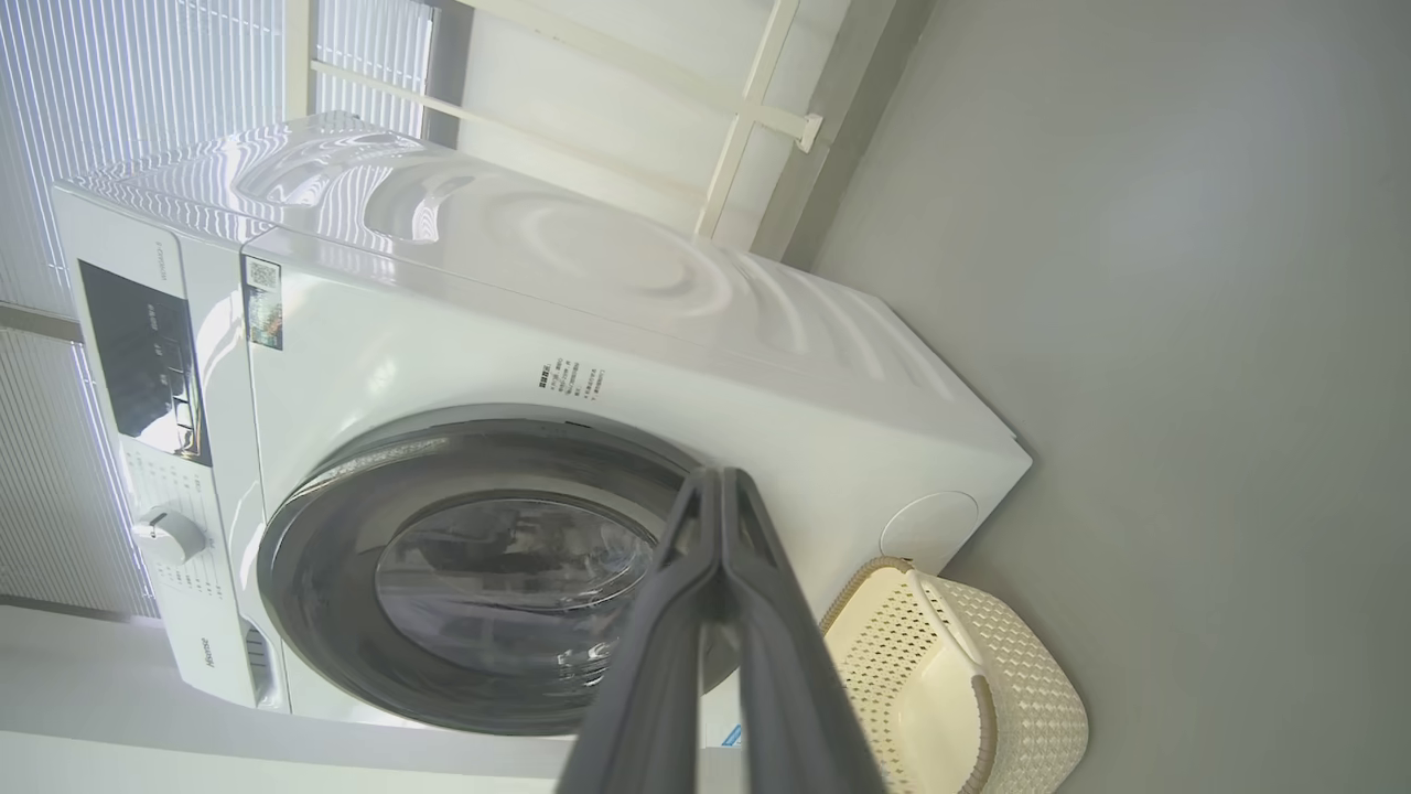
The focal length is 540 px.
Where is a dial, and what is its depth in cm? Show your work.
Pixel: (167, 536)
Opposite edges: (148, 510), (186, 560)
Apparent span = √((186 - 148)² + (560 - 510)²) = 63 px
Real span ≈ 5.7 cm
Depth = focal length × real span / apparent span = 540 × 5.7 / 63 = 48.9 cm
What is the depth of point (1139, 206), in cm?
52.7
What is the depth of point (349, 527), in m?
0.47
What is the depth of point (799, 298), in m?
0.78
